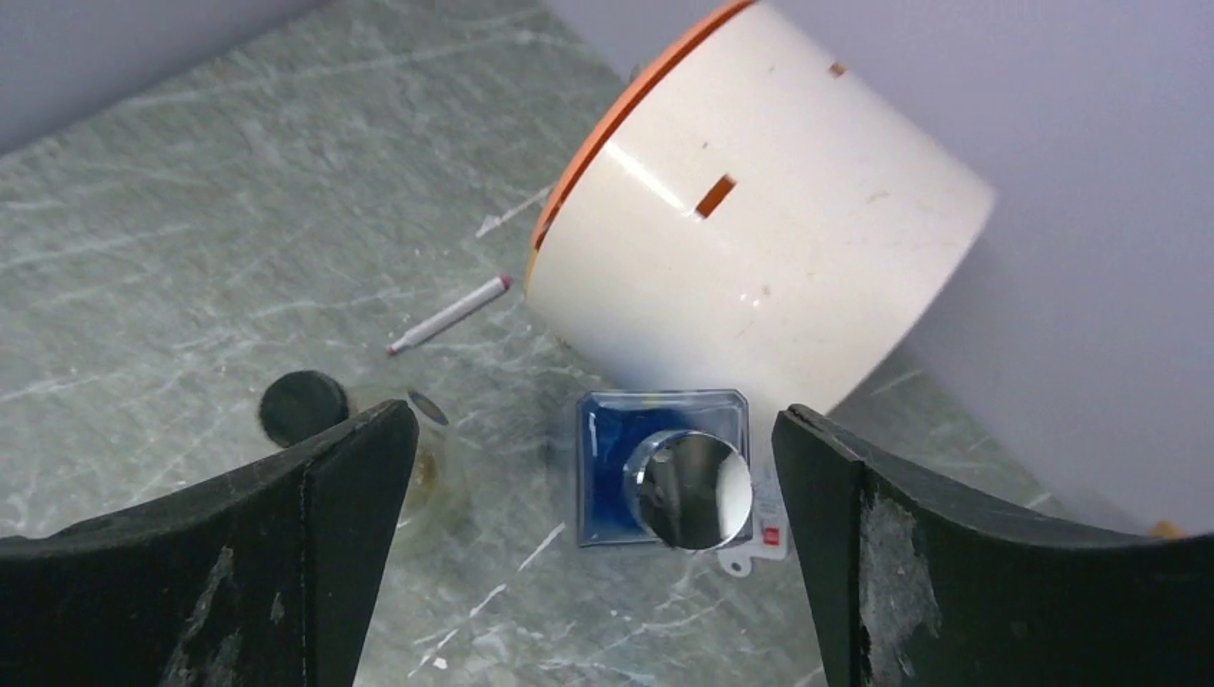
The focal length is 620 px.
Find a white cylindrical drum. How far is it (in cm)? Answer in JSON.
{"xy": [765, 218], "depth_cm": 28.9}
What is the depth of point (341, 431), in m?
0.121
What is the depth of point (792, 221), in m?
0.288
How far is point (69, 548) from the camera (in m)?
0.061
